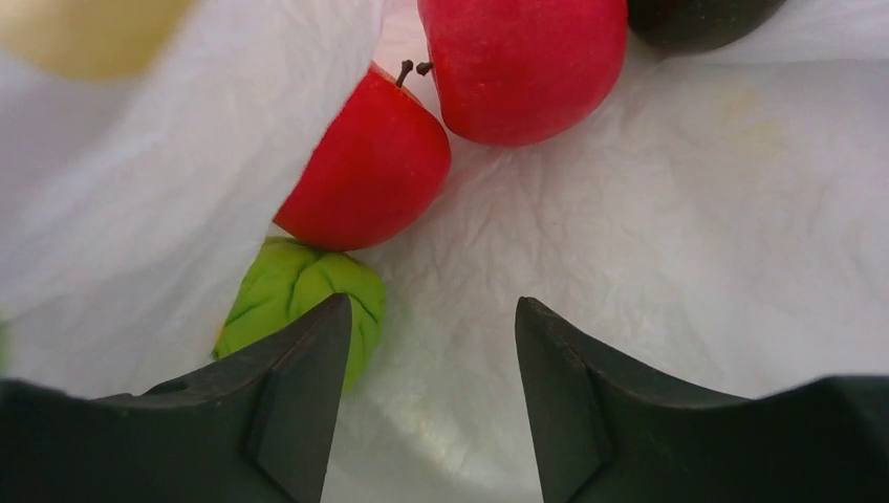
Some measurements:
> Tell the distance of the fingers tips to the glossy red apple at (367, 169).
5.4 cm.
